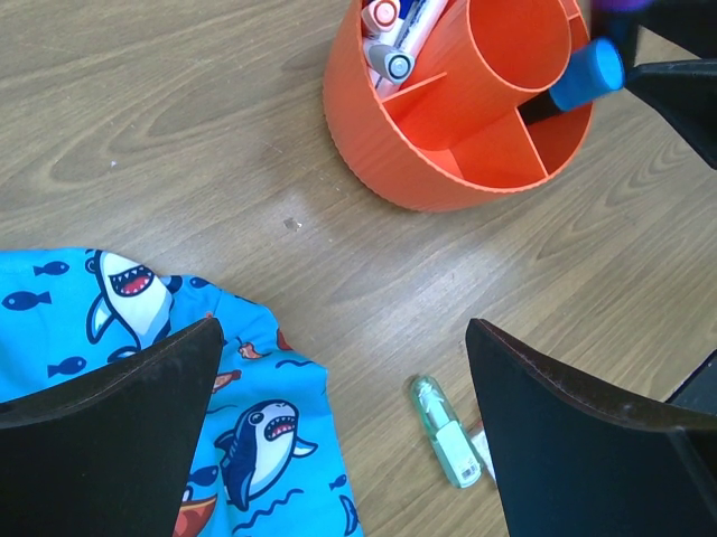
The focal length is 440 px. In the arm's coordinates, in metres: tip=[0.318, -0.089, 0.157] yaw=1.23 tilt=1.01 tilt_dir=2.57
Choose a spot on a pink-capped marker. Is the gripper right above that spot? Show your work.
Pink-capped marker: pixel (376, 21)
Where the gripper would land: (279, 324)
Error right in the image ≈ 0.017 m
Error up in the image ≈ 0.121 m
Image right, in the arm's axes = (cos(yaw), sin(yaw)) = (cos(1.23), sin(1.23)) = (0.334, 0.942)
Image up, in the arm's axes = (-sin(yaw), cos(yaw)) = (-0.942, 0.334)
Move = error right × image right + error up × image up = 0.017 × (0.334, 0.942) + 0.121 × (-0.942, 0.334) = (-0.108, 0.056) m
Goal = tip + move = (0.318, -0.089) + (-0.108, 0.056) = (0.210, -0.033) m
Distance to move = √((-0.108)² + 0.056²) = 0.122 m
Lined up (within 0.02 m)? 0.122 ≥ 0.02, so no
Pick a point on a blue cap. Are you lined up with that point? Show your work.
Blue cap: pixel (594, 73)
Where the gripper would land: (279, 324)
Error right in the image ≈ 0.132 m
Error up in the image ≈ 0.123 m
Image right, in the arm's axes = (cos(yaw), sin(yaw)) = (cos(1.23), sin(1.23)) = (0.334, 0.942)
Image up, in the arm's axes = (-sin(yaw), cos(yaw)) = (-0.942, 0.334)
Move = error right × image right + error up × image up = 0.132 × (0.334, 0.942) + 0.123 × (-0.942, 0.334) = (-0.072, 0.165) m
Goal = tip + move = (0.318, -0.089) + (-0.072, 0.165) = (0.246, 0.076) m
Distance to move = √((-0.072)² + 0.165²) = 0.180 m
Lined up (within 0.02 m)? 0.180 ≥ 0.02, so no
